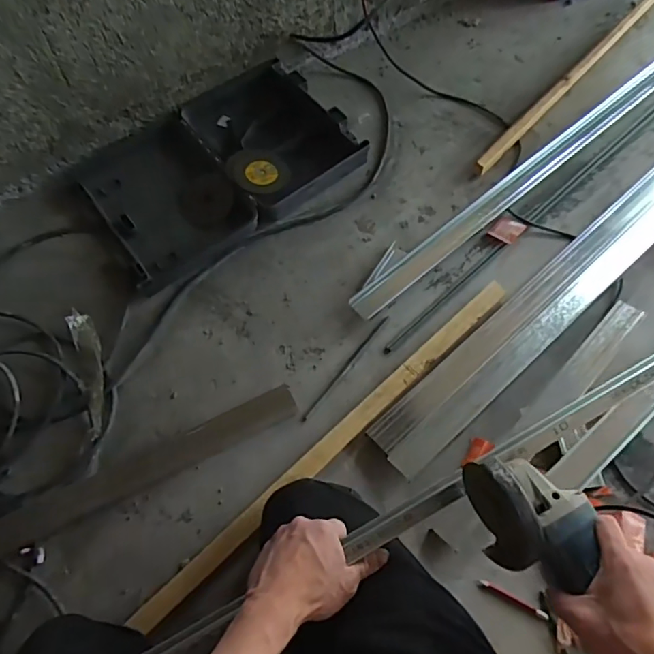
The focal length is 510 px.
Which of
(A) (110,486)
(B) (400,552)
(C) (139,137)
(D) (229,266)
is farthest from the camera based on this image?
(C) (139,137)

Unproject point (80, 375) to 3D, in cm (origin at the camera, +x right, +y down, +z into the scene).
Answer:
(-39.5, 7.7, 81.9)

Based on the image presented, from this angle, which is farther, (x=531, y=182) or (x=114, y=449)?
(x=531, y=182)

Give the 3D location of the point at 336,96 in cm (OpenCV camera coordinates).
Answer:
(2.1, -49.0, 108.9)

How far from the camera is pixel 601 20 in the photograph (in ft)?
3.797

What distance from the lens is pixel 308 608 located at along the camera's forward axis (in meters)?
0.460

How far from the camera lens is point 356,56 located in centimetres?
113.3

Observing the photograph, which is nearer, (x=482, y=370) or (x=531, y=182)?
(x=482, y=370)

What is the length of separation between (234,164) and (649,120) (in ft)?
2.738

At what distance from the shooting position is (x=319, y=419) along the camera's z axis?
2.611 ft

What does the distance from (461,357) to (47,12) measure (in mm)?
830

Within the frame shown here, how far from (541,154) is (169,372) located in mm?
813

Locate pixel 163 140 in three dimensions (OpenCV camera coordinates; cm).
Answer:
(-31.9, -36.5, 100.3)

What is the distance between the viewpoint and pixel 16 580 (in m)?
0.698

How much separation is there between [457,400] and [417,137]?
0.558m

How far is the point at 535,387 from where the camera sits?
0.818m

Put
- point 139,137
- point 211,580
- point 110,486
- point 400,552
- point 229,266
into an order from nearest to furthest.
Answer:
point 400,552
point 211,580
point 110,486
point 229,266
point 139,137

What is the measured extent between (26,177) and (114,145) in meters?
0.172

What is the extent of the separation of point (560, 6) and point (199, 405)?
120.1cm

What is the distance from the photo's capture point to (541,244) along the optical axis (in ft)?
3.012

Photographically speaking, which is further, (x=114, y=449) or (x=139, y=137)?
(x=139, y=137)

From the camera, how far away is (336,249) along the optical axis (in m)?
0.918

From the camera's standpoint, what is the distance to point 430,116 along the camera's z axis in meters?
1.058
